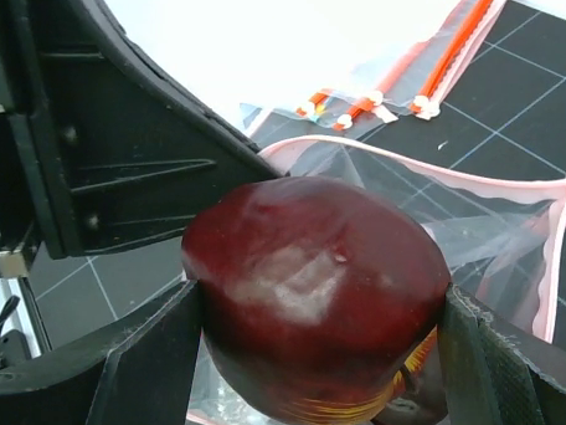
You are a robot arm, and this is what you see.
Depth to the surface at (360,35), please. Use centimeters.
That's 66.0 centimeters.
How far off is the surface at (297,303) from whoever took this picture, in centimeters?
Close to 12.1 centimeters.
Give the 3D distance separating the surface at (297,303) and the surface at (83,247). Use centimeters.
roughly 8.0 centimeters
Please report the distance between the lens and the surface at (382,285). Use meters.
The depth is 0.121 meters.
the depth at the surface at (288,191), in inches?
Around 5.7 inches.
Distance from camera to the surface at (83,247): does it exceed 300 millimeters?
no
